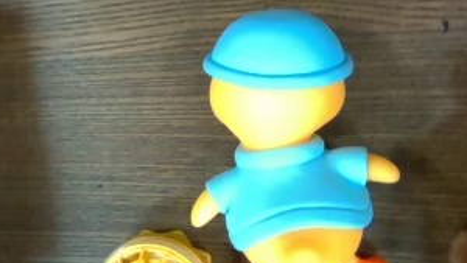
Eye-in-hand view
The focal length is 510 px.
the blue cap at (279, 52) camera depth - 17.3 cm
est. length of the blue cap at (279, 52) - 4.6 cm
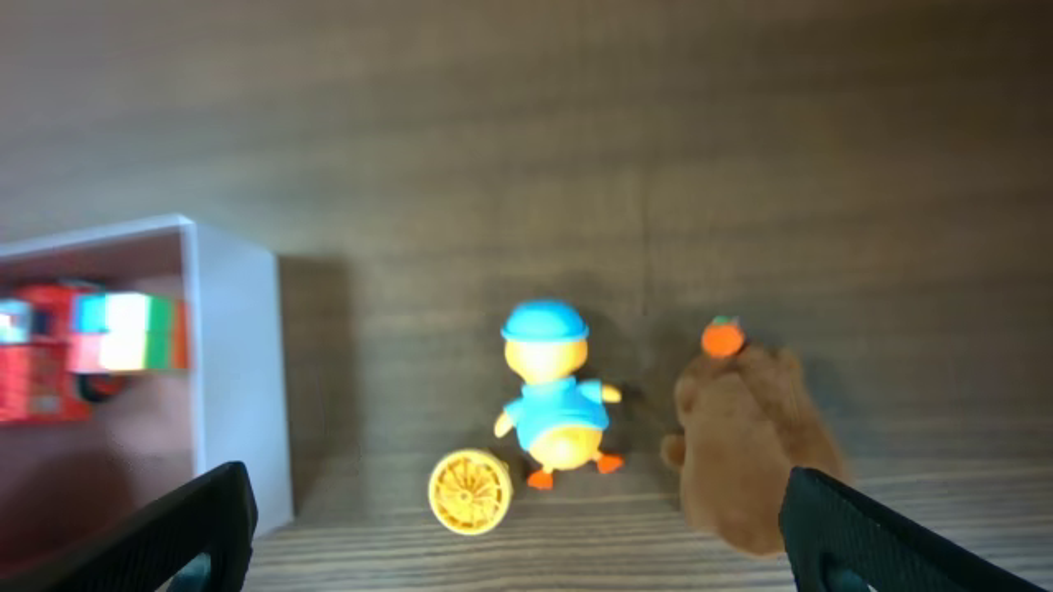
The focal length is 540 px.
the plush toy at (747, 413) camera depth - 27.2 cm
